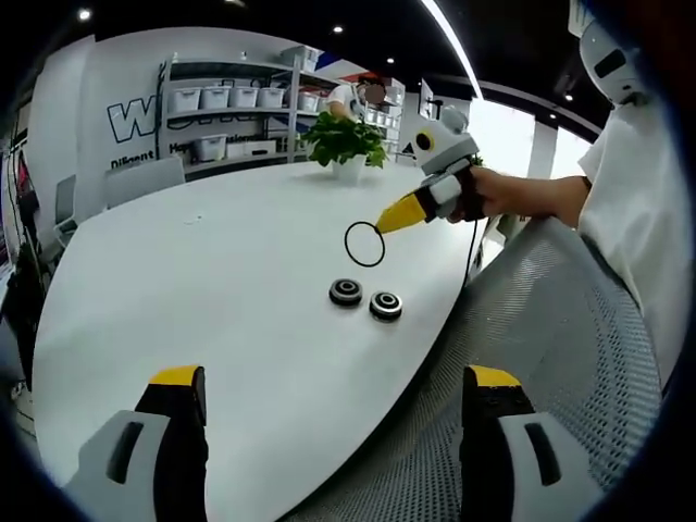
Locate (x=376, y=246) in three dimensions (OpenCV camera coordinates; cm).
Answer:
(6.6, -3.7, 45.1)

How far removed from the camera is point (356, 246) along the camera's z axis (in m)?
0.443

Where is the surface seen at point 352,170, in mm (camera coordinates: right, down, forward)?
(39, -397, 911)

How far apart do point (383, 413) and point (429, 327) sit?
133 mm

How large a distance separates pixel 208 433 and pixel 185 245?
1.253 feet

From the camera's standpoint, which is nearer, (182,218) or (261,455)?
(261,455)

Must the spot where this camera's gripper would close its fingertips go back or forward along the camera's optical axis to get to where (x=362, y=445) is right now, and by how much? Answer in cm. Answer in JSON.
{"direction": "forward", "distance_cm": 3.5}

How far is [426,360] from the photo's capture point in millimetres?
242

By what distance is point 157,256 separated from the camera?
348 mm

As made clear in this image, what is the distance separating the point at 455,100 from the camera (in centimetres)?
408.2

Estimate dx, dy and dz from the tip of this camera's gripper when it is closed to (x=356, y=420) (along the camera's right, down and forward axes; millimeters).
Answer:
(8, 77, 53)

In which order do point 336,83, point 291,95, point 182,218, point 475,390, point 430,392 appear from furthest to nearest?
point 336,83 > point 291,95 > point 182,218 > point 430,392 > point 475,390

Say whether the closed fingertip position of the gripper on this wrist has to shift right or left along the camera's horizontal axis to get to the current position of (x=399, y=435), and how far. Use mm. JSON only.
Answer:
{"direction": "right", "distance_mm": 48}

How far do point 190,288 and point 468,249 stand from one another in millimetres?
562

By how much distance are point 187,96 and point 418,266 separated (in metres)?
2.318

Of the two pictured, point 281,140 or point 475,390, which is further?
point 281,140

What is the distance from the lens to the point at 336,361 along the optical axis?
22.3 cm

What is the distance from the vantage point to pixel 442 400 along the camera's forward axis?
0.574 ft

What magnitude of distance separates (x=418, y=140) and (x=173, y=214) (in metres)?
0.663

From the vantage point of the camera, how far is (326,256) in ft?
1.318

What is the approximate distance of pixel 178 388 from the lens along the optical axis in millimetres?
71

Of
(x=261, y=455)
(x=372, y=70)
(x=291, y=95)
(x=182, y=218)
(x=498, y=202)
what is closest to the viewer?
(x=261, y=455)

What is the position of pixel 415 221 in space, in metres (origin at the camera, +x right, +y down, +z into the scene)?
(0.070, -0.042, 0.214)

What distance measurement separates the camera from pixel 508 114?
3448mm

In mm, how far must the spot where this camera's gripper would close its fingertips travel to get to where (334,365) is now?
112

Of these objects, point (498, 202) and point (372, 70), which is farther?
point (372, 70)

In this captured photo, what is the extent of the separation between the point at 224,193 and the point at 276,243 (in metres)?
0.477
